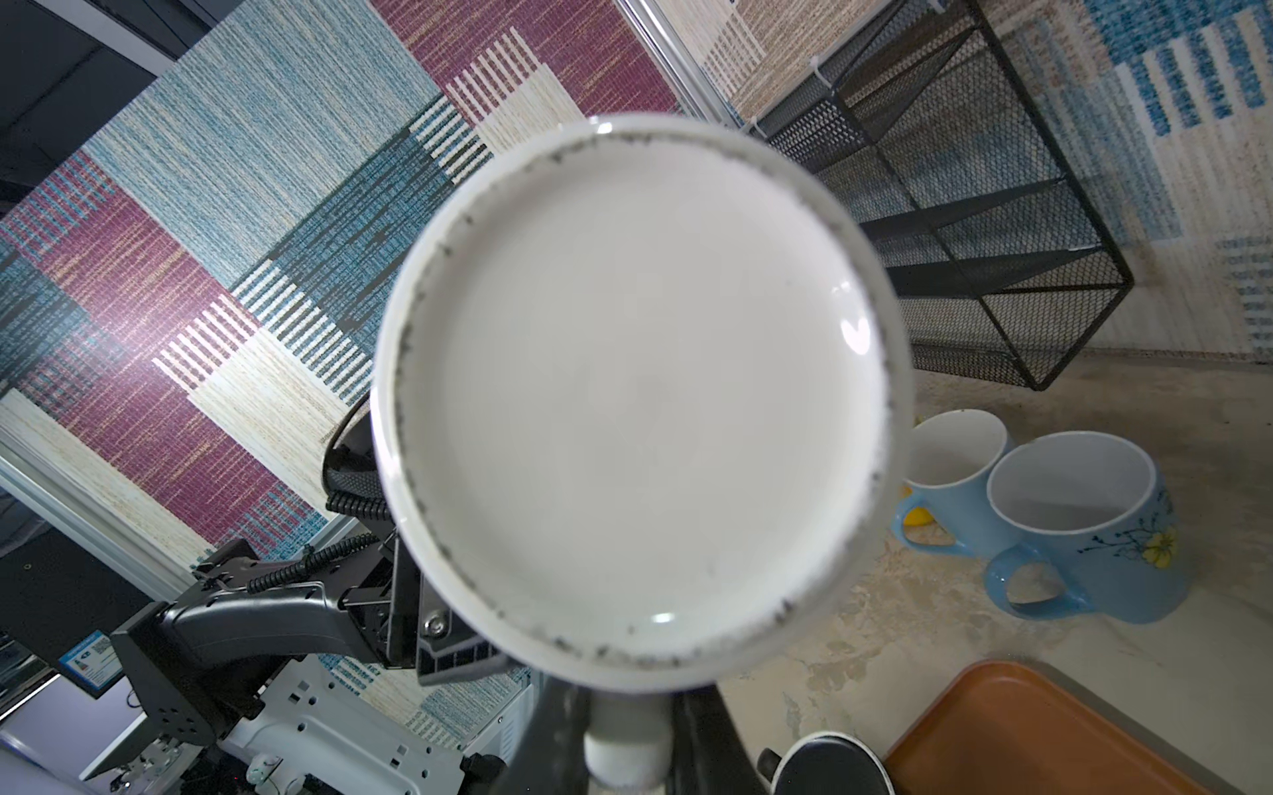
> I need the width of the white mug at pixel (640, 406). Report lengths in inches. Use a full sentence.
To grasp the white mug at pixel (640, 406), the gripper must open about 2.7 inches.
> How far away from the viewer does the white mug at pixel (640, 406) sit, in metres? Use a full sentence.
The white mug at pixel (640, 406) has a depth from the camera of 0.058 metres.
